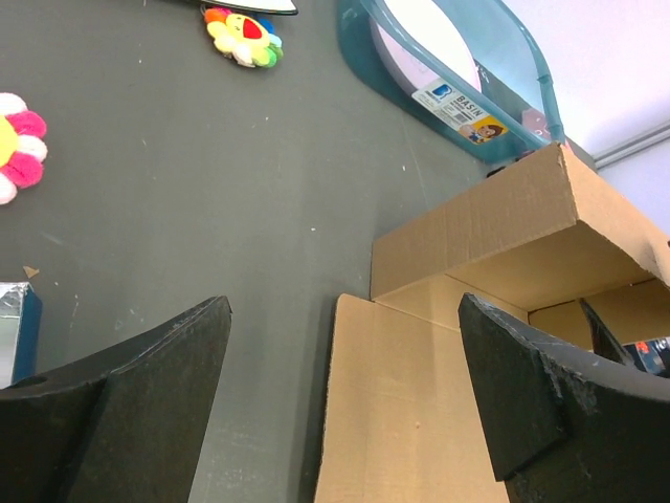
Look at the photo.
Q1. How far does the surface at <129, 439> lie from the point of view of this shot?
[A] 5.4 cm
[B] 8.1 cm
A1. [B] 8.1 cm

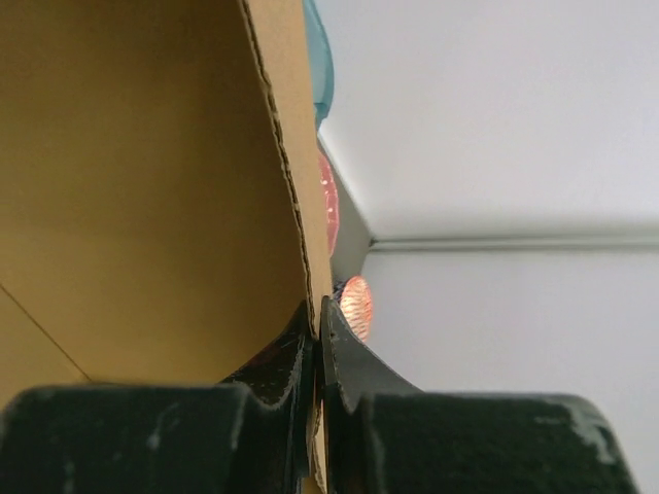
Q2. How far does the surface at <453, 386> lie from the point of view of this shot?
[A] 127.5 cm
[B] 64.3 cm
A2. [B] 64.3 cm

